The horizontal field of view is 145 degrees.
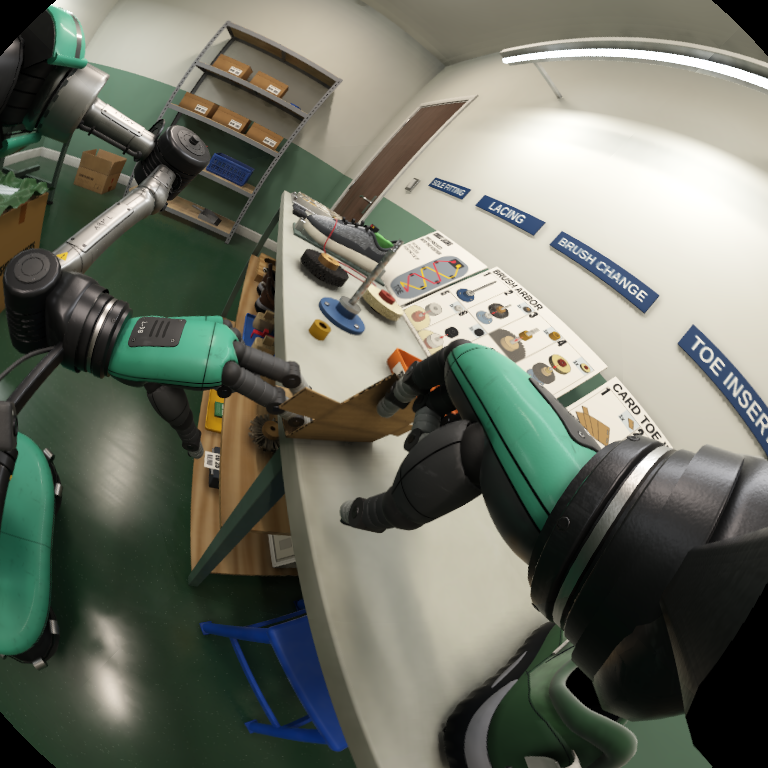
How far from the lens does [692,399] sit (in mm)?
357

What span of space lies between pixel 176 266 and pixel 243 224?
4.322 feet

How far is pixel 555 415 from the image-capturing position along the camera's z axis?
0.279 feet

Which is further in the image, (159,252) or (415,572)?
(159,252)

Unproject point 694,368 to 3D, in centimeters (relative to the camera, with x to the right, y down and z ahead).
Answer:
(59.2, -3.0, 36.3)

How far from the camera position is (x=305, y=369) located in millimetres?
326

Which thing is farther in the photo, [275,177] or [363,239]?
[275,177]

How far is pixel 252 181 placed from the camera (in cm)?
234.5

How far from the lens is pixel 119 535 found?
581mm

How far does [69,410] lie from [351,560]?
1.19 meters

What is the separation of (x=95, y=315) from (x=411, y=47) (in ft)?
11.91

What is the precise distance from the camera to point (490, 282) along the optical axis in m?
0.72

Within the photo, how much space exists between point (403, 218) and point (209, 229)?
1.96 m

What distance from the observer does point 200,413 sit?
100.8cm

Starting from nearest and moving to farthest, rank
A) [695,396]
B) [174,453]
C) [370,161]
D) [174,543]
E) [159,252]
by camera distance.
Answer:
[695,396] < [174,543] < [174,453] < [159,252] < [370,161]

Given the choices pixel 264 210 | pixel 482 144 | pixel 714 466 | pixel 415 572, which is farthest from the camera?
pixel 264 210

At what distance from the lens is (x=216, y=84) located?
1.49 m

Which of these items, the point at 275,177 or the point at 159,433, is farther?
the point at 275,177

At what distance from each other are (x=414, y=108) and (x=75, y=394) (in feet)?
10.12

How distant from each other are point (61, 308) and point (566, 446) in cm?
26.8

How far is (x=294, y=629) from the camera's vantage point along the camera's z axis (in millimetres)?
407

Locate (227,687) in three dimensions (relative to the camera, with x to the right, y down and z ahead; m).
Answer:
(-0.439, 0.851, 0.461)

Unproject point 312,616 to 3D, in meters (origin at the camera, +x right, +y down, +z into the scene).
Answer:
(-0.048, 0.157, 0.159)
